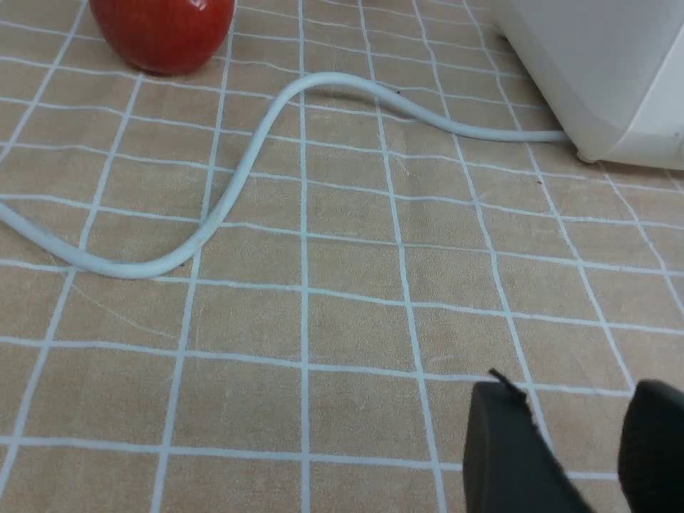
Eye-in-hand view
Estimate depth: point (407, 439). Give it in centimeters.

about 24.0 cm

What's the distance between point (198, 95) and point (254, 133)? Give it in centimeters.

about 4.8 cm

Would you say point (50, 197) is behind point (308, 414), depth-wise, from the camera's view?

yes

Relative to the camera, is point (73, 463) nearer than point (198, 95)?

yes

